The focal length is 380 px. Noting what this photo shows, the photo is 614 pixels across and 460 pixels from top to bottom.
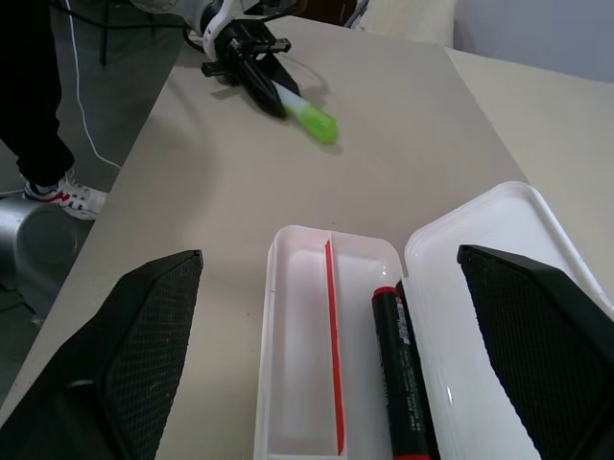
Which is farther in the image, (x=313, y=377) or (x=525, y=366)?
(x=313, y=377)

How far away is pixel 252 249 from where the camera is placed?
0.885ft

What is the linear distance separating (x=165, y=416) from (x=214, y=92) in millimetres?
372

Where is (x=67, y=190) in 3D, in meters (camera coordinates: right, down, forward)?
(-0.635, -0.105, 1.018)

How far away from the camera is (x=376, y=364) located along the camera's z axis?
233 millimetres

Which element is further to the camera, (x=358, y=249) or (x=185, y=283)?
(x=358, y=249)

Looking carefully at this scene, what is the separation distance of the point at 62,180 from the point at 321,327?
1022 mm

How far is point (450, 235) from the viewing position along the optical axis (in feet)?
0.859

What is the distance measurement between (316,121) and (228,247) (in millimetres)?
167

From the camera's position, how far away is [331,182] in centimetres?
33.8

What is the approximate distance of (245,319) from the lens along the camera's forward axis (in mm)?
232

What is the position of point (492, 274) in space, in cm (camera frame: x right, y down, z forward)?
(4.4, 1.0, 8.7)

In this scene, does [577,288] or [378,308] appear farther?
[378,308]

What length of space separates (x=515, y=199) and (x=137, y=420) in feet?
0.789

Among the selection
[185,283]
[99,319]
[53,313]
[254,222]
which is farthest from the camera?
[254,222]

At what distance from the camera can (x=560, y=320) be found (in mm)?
64

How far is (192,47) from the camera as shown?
0.438 m

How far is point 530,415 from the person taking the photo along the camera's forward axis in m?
0.071

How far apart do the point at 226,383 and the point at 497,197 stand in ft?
0.660

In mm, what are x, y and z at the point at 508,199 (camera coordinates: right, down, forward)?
(130, -18, 238)

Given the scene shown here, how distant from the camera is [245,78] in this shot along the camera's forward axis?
0.383 metres

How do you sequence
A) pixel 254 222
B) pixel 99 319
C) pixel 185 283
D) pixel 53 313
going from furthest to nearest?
pixel 254 222 → pixel 53 313 → pixel 185 283 → pixel 99 319

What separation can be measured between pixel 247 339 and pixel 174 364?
0.151 m
